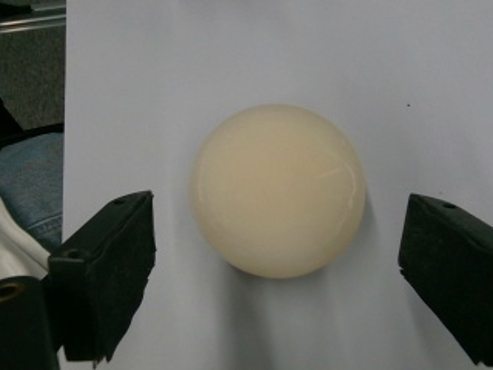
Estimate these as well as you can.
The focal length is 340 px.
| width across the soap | 0.061m. |
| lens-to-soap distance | 0.114m. |
